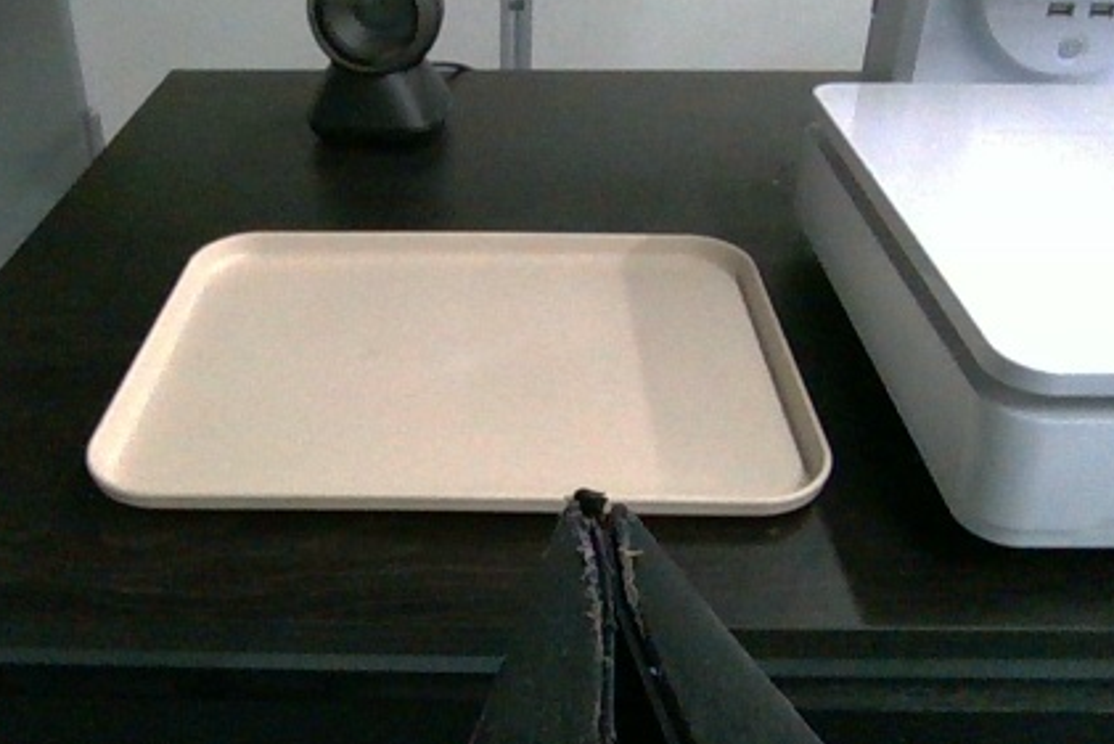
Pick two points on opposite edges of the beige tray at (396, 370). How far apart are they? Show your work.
Actual size ≈ 30.0 cm
Endpoints: (131, 368), (798, 375)
Size in the image = √((798 - 131)² + (375 - 368)²) = 667 px
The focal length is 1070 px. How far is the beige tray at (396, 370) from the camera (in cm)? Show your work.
Depth = focal length × actual size / size in the image = 1070 × 30.0 / 667 = 48.1 cm
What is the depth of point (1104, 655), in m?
0.366
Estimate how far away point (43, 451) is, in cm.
45.3
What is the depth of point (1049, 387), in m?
0.347
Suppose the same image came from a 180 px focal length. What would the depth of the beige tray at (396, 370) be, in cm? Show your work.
Depth = focal length × actual size / size in the image = 180 × 30.0 / 667 = 8.1 cm
